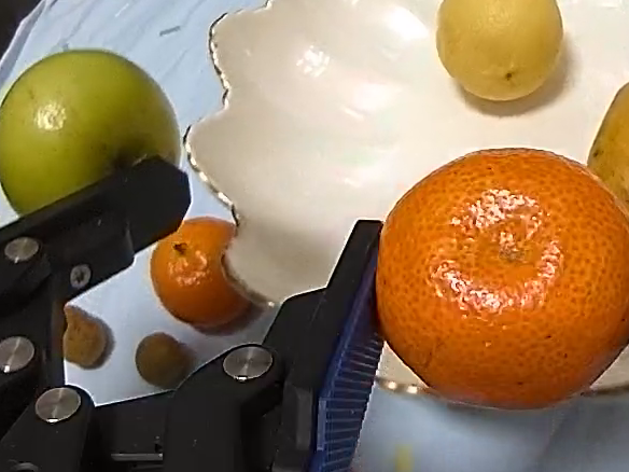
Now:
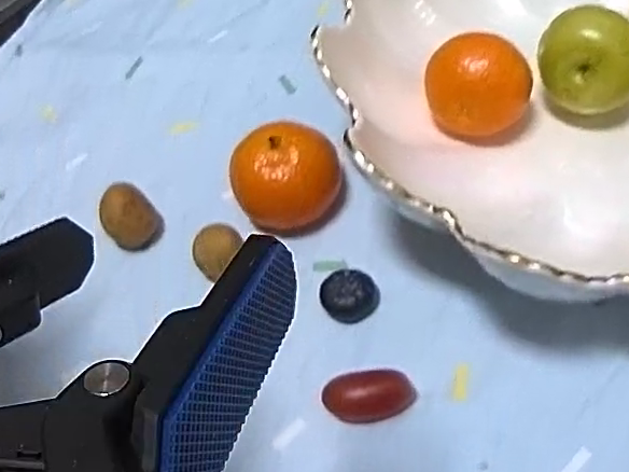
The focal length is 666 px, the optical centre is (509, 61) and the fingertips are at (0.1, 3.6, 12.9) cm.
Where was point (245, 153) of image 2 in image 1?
[159, 263]
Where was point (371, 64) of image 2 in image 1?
[258, 140]
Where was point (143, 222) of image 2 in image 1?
[90, 341]
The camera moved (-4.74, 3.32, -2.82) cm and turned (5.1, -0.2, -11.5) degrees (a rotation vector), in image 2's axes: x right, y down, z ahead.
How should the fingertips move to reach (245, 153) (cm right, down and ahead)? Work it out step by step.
In image 1: (159, 263)
Lens distortion: too large to triangulate
Depth by eye ≈ 25.2 cm
Right of the camera ≈ -10.7 cm
Down from the camera ≈ 3.7 cm
Offset = (right, down, depth) − fingertips = (-10.7, 3.7, 25.2) − (0.1, 3.6, 12.9) = (-10.8, 0.1, 12.3) cm
Between the fingers? no
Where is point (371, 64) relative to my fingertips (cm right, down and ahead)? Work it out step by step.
In image 1: (258, 140)
Lens distortion: too large to triangulate
Depth by eye ≈ 27.7 cm
Right of the camera = (x − centre x) × depth ÷ focal length = (371 − 509) × 27.7 ÷ 666 = -5.7 cm
Down from the camera = (y − centre y) × depth ÷ focal length = (64 − 61) × 27.7 ÷ 666 = 0.1 cm
Offset = (right, down, depth) − fingertips = (-5.7, 0.1, 27.7) − (0.1, 3.6, 12.9) = (-5.8, -3.5, 14.8) cm
Between the fingers? no
